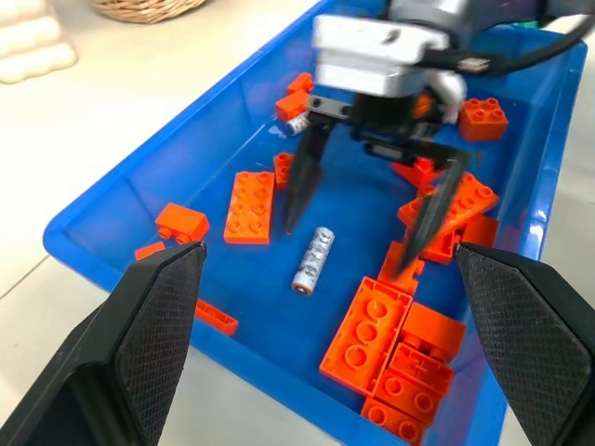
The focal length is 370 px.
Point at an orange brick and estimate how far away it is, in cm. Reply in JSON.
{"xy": [251, 206], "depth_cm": 25.2}
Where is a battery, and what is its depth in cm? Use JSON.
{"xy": [312, 262], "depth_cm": 22.3}
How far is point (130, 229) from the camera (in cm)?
22.9
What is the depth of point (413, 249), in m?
0.195
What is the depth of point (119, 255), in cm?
22.7
